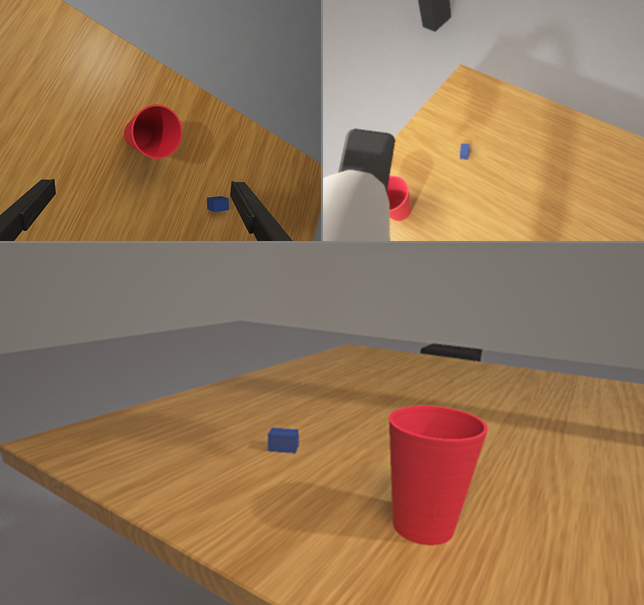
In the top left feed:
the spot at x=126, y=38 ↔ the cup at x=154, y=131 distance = 83.0 centimeters
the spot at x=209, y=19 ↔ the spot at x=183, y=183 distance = 113.0 centimeters
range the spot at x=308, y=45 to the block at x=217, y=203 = 160.9 centimeters
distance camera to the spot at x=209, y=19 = 135.0 centimeters
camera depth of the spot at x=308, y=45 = 163.2 centimeters
